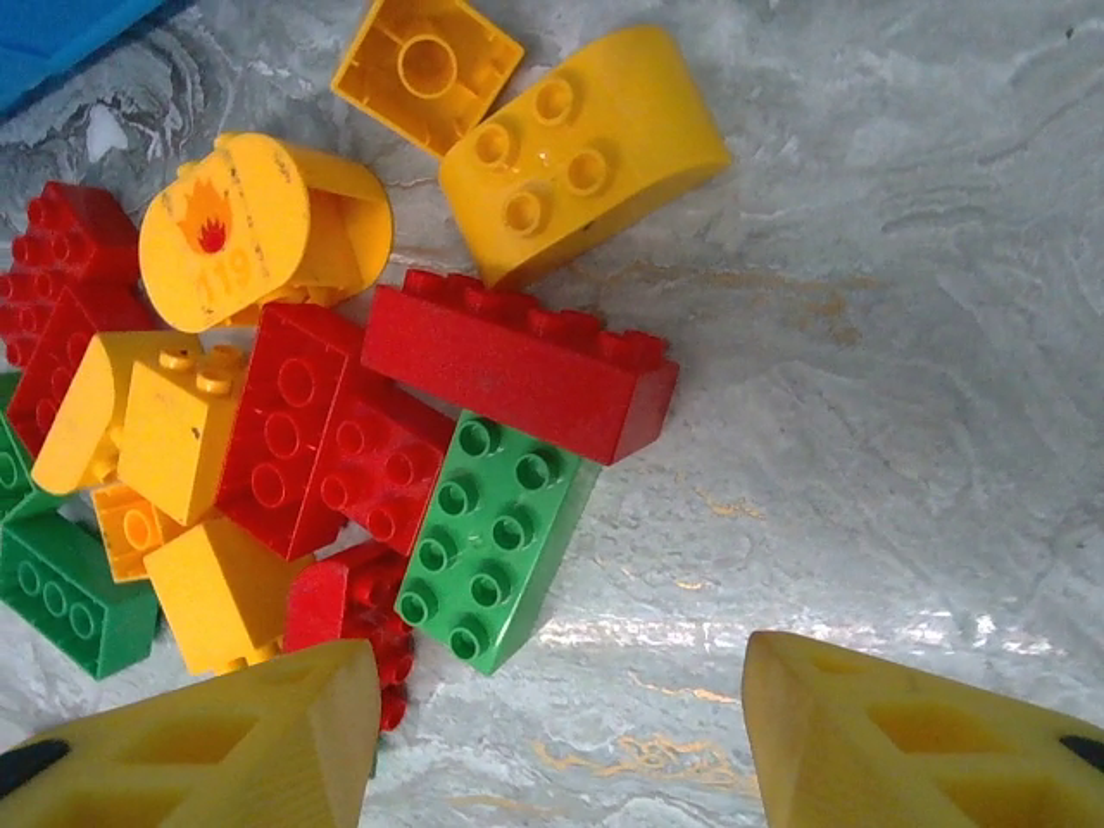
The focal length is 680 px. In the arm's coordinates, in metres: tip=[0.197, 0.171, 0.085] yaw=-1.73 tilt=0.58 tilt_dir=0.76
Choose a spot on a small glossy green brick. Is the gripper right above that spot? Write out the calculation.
Small glossy green brick: at (511, 492)
Where the gripper would land: (702, 535)
Gap right in the picture: about -0.039 m
Gap up in the picture: about 0.011 m
Picture right, in the arm's axes = (cos(yaw), sin(yaw)) = (cos(-1.73), sin(-1.73)) = (-0.159, -0.987)
Picture up, in the arm's axes = (-sin(yaw), cos(yaw)) = (0.987, -0.159)
Move = gap right * picture right + gap up * picture up = -0.039 * (-0.159, -0.987) + 0.011 * (0.987, -0.159) = (0.017, 0.037) m
Goal = tip + move = (0.197, 0.171) + (0.017, 0.037) = (0.214, 0.208) m
Distance to move = sqrt(0.017^2 + 0.037^2) = 0.041 m
Lined up (within 0.02 m)? 0.041 >= 0.02, so no
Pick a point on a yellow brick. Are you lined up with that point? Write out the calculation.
Yellow brick: at (78, 456)
Where the gripper would land: (702, 535)
Gap right in the picture: about -0.185 m
Gap up in the picture: about 0.014 m
Picture right, in the arm's axes = (cos(yaw), sin(yaw)) = (cos(-1.73), sin(-1.73)) = (-0.159, -0.987)
Picture up, in the arm's axes = (-sin(yaw), cos(yaw)) = (0.987, -0.159)
Move = gap right * picture right + gap up * picture up = -0.185 * (-0.159, -0.987) + 0.014 * (0.987, -0.159) = (0.043, 0.180) m
Goal = tip + move = (0.197, 0.171) + (0.043, 0.180) = (0.240, 0.351) m
Distance to move = sqrt(0.043^2 + 0.180^2) = 0.185 m
Lined up (within 0.02 m)? 0.185 >= 0.02, so no
